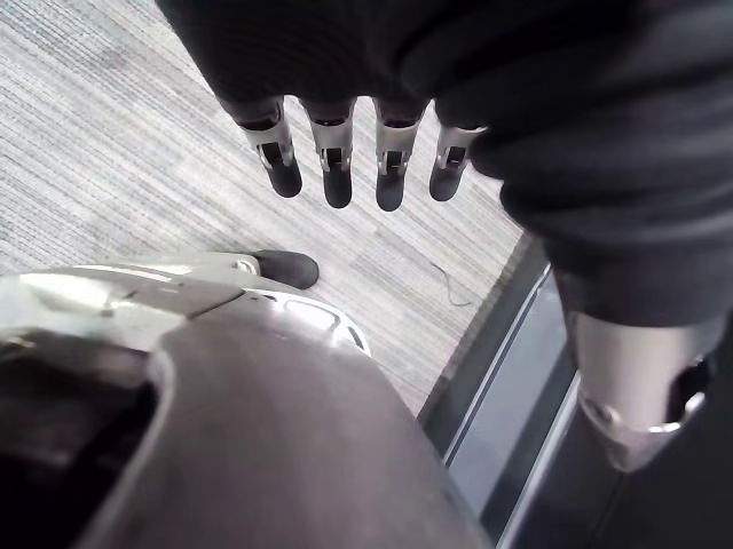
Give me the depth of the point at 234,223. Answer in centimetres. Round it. About 53 centimetres
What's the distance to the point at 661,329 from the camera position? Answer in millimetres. About 67 millimetres
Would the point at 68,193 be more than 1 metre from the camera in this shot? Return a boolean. False
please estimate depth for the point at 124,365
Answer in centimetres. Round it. About 10 centimetres
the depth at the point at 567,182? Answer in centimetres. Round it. About 6 centimetres
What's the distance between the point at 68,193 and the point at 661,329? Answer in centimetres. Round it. About 64 centimetres
